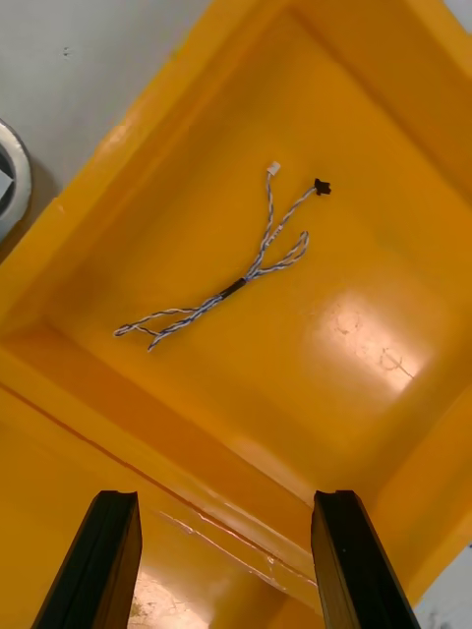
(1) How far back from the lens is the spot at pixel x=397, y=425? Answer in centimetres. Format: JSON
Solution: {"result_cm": 32.1}
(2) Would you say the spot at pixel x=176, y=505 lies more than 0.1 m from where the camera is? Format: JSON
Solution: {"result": true}
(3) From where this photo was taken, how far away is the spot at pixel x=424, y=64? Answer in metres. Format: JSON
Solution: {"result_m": 0.235}
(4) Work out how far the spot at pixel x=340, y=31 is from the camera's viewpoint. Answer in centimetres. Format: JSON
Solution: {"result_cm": 25.4}
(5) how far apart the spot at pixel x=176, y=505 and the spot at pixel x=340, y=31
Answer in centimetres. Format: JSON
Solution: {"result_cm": 31.8}
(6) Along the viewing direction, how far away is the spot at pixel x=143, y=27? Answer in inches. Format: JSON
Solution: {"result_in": 9.6}
